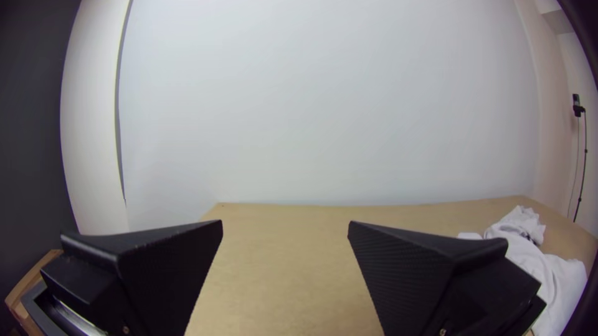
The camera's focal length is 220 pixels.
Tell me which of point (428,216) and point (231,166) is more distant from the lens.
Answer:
Point (231,166).
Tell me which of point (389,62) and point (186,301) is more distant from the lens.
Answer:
Point (389,62).
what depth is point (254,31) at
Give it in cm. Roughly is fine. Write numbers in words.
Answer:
Forty-nine centimetres.
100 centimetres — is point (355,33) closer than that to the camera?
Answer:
Yep.
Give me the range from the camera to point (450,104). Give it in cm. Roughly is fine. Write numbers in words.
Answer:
Forty-nine centimetres.
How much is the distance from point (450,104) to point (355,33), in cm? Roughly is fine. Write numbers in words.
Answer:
Thirty-six centimetres.
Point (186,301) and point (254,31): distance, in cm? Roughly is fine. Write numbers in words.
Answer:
Sixty centimetres.
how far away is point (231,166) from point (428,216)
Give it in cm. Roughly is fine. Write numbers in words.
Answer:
Fifty-four centimetres.
